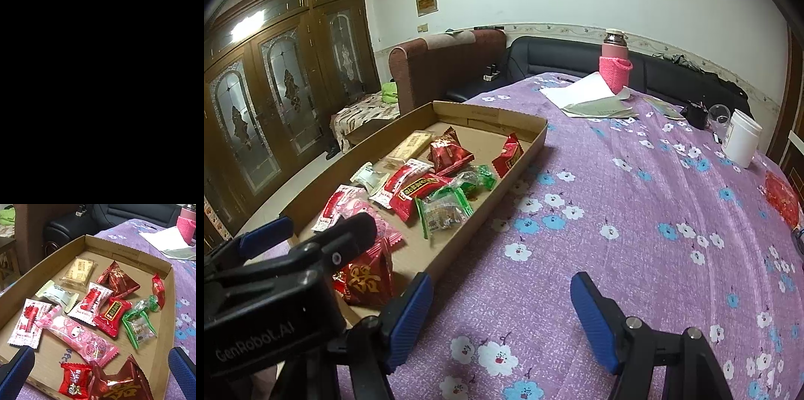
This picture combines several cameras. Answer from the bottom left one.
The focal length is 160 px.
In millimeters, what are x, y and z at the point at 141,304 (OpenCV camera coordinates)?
(63, 4, 229)

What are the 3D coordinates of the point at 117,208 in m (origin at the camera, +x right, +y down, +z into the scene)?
(0.194, -0.952, 1.437)

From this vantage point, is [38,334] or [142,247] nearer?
[38,334]

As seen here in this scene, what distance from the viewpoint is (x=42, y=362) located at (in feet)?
0.537

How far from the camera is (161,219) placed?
1.324 meters

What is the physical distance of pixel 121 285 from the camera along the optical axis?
25.1 cm

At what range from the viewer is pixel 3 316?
0.184 meters

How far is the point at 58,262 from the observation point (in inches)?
11.07

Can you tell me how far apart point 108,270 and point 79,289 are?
0.062 metres

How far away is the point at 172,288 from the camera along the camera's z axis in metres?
0.256

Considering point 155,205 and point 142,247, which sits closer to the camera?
point 142,247

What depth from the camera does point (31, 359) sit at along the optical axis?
0.334 feet

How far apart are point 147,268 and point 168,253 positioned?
0.160 m

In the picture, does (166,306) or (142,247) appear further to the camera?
(142,247)

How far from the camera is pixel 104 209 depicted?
147.1cm

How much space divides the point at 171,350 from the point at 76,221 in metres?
1.468

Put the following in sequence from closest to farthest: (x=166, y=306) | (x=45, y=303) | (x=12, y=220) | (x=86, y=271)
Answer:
(x=45, y=303) → (x=166, y=306) → (x=86, y=271) → (x=12, y=220)

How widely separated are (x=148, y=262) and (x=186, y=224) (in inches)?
13.91

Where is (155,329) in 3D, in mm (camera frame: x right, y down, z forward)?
(84, 41, 224)

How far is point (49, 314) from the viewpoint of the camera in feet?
0.650

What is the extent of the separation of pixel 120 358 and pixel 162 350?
0.173 feet

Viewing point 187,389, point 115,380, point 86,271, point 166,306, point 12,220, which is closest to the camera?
point 187,389

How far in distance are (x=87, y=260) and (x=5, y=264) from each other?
58.79 inches
